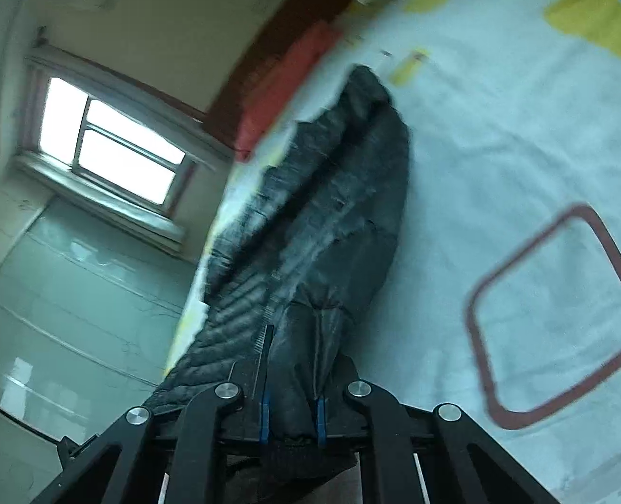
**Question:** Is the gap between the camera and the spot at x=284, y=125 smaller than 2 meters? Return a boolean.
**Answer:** true

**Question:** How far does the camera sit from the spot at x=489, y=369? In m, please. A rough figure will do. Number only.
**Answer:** 0.13

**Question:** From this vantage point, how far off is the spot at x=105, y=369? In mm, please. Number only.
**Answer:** 1736

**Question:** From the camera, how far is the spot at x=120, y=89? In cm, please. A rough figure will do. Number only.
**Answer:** 156

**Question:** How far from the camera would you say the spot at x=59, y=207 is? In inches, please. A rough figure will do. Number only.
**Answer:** 83

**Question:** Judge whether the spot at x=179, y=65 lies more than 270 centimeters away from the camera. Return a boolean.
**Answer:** false

